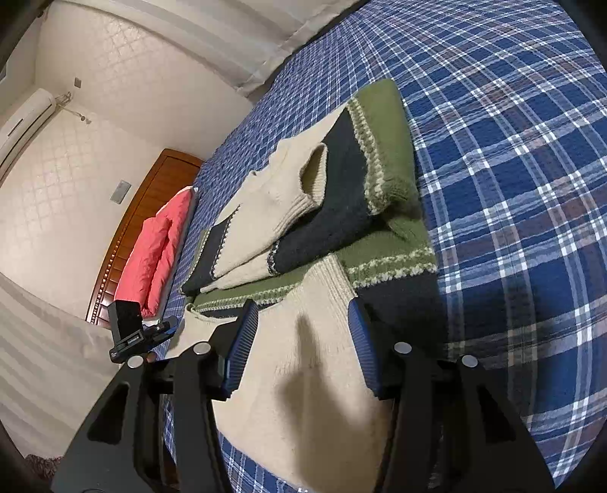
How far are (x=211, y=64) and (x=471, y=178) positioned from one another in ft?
4.138

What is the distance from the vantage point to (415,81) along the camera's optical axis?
0.560 feet

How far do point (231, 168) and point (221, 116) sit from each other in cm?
78.8

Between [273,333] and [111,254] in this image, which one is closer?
[273,333]

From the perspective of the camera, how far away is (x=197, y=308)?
0.356 metres

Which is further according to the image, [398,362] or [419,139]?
[419,139]

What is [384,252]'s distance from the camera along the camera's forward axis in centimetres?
12.7

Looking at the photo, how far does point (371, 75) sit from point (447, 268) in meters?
0.283

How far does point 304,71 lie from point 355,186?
64.9cm

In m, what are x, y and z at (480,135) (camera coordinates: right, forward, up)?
(0.112, 0.104, 0.071)

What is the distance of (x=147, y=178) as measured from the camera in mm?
1270

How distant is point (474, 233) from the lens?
0.317 ft

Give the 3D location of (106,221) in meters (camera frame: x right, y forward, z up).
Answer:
(-1.221, 1.060, 0.160)

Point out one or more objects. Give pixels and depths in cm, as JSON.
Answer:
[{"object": "pink pillow", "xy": [155, 250], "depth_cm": 81.5}, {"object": "wooden headboard", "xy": [125, 227], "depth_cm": 110.7}]

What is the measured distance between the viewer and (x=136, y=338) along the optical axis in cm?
29.4

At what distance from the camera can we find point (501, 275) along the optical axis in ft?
0.257

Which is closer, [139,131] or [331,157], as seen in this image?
[331,157]

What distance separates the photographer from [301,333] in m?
0.150
